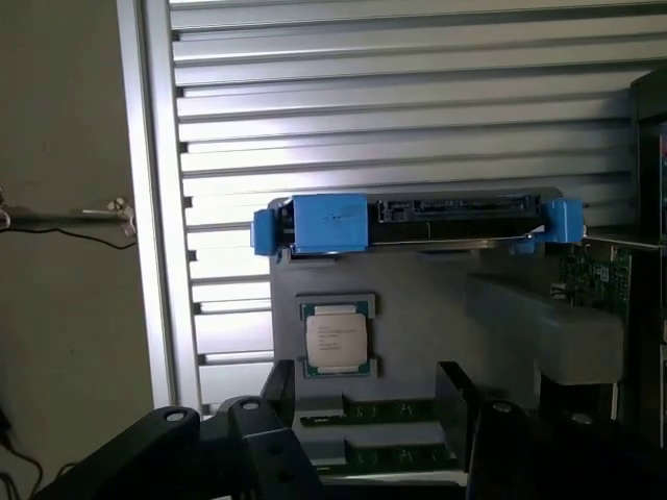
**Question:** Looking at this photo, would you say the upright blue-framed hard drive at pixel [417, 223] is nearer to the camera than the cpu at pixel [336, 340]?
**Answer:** yes

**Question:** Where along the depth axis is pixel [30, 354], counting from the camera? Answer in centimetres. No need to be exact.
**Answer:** 118

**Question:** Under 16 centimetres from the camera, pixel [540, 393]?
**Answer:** no

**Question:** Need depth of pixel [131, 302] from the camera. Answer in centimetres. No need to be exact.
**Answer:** 115

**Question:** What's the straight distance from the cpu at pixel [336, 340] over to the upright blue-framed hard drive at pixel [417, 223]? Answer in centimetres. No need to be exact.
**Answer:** 16

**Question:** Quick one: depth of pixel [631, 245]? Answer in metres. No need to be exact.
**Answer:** 0.20

